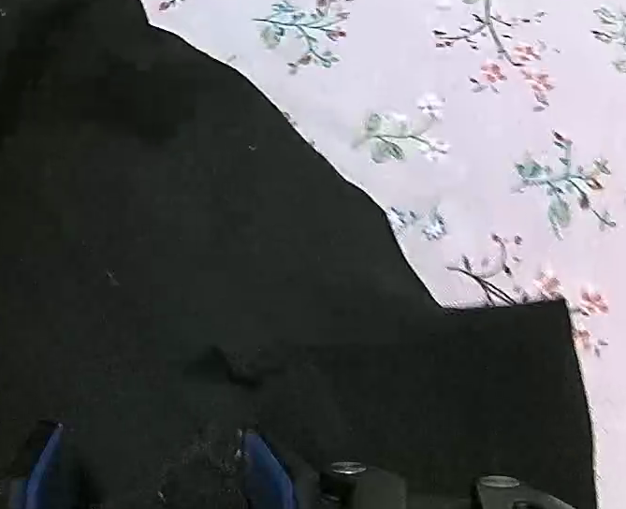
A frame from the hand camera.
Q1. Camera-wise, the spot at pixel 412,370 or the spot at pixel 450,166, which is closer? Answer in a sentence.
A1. For the spot at pixel 412,370 versus the spot at pixel 450,166, closer to the camera is the spot at pixel 412,370.

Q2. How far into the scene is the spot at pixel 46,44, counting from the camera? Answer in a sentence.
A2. In camera coordinates, the spot at pixel 46,44 has a depth of 0.257 m.

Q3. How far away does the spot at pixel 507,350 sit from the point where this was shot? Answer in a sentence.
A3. The range from the camera to the spot at pixel 507,350 is 0.162 m.

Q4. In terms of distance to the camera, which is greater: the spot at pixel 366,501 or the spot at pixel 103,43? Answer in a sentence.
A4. Given the spot at pixel 366,501 and the spot at pixel 103,43, the farther one from the lens is the spot at pixel 103,43.

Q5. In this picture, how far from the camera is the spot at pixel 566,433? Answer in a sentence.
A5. The z-distance from the camera to the spot at pixel 566,433 is 0.155 m.

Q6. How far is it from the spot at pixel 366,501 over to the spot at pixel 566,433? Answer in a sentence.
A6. As the crow flies, the spot at pixel 366,501 to the spot at pixel 566,433 is 0.086 m.

